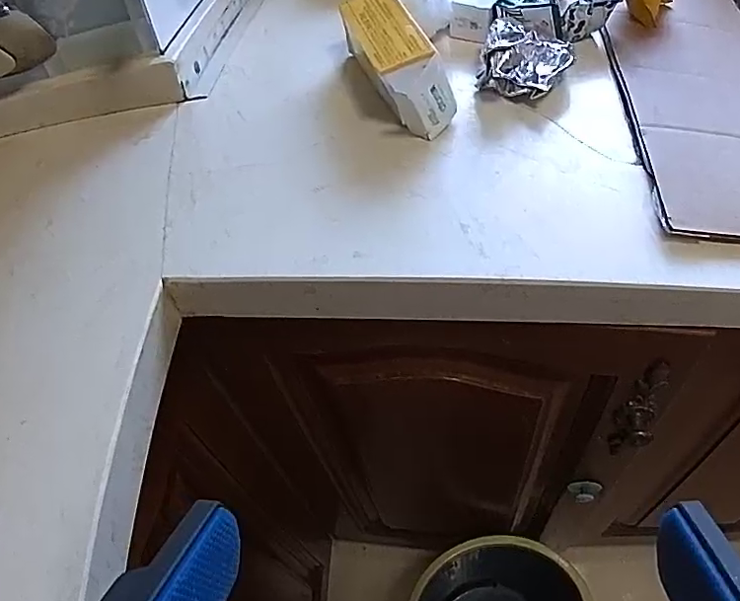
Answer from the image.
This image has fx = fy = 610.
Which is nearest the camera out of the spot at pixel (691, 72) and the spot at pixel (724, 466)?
the spot at pixel (691, 72)
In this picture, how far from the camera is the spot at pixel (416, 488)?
around 0.670 m
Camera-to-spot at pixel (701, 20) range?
around 0.477 m
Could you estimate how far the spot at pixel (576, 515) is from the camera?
around 0.698 m
